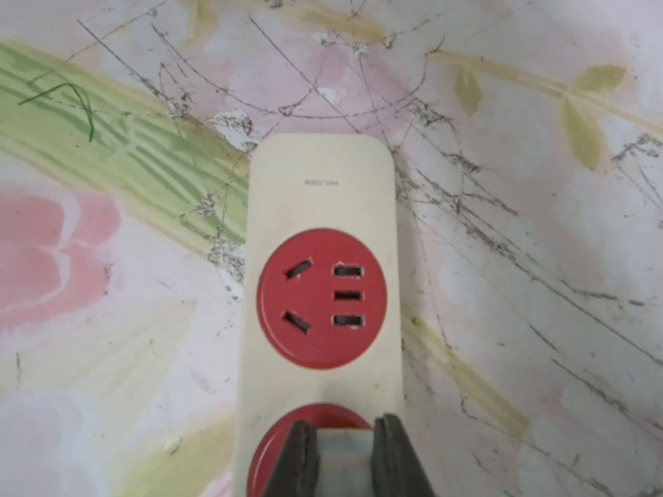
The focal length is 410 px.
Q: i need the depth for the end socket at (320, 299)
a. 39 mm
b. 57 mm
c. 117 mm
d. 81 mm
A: c. 117 mm
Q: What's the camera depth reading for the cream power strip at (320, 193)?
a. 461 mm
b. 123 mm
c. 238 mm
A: b. 123 mm
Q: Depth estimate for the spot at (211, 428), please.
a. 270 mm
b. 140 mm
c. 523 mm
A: b. 140 mm
